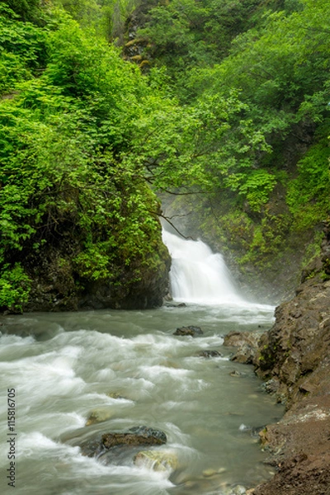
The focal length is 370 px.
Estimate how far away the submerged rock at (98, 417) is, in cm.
417.2
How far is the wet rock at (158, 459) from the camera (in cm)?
325.4
